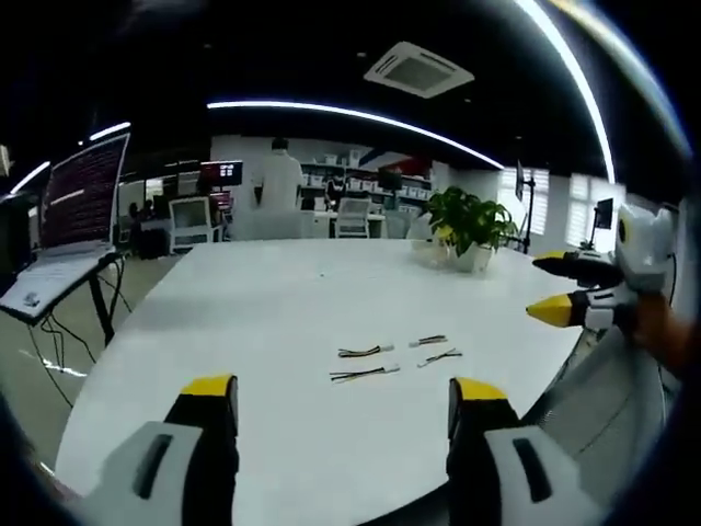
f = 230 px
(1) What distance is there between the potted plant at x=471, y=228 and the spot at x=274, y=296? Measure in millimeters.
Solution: 704
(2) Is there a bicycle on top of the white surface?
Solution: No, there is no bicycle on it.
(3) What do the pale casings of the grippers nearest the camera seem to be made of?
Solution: They seem to be made of hard plastic.
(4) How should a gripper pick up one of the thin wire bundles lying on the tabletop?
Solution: Grip it gently, preferably by its connector, so the thin wires aren't pulled loose.
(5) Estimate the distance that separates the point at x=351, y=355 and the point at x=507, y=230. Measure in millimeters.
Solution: 760
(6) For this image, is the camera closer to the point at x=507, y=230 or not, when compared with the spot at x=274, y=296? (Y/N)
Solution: N
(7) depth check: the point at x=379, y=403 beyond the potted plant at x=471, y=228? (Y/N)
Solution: N
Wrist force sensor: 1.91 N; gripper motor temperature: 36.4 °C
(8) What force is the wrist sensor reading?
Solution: The wrist force sensor reads 1.91 N.
